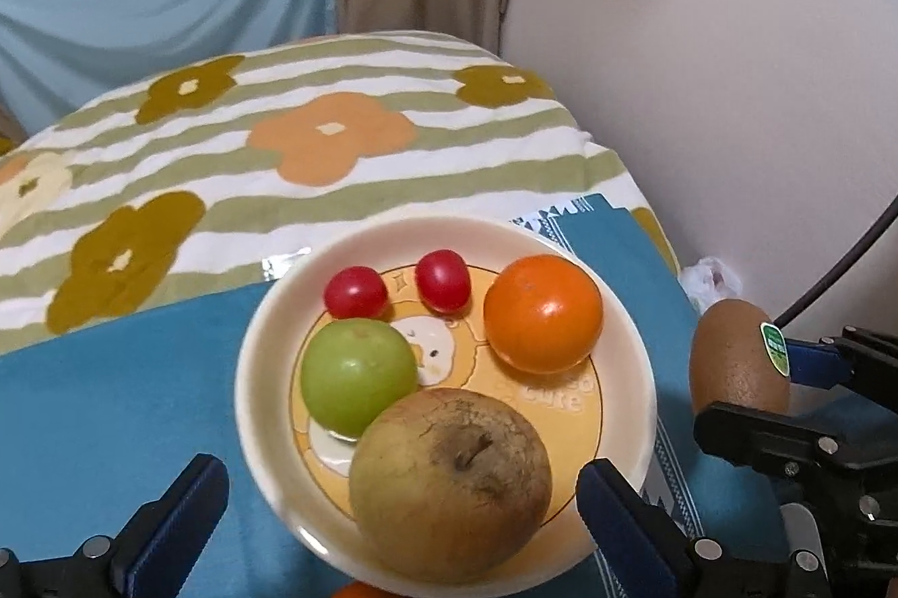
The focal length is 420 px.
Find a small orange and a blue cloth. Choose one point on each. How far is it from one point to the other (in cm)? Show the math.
Small orange: at (543, 306), depth ≈ 18.1 cm
Blue cloth: at (90, 422), depth ≈ 19.6 cm
Difference across the image ≈ 26.2 cm
Depth difference = 19.6 - 18.1 = 1.5 cm
Distance = sqrt(difference across the image^2 + depth difference^2) = sqrt(26.2^2 + 1.5^2) = 26.2 cm
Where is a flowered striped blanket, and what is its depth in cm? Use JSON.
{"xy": [191, 182], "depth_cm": 57.4}
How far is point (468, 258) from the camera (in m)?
0.245
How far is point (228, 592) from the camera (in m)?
0.156
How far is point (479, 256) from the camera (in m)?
0.244
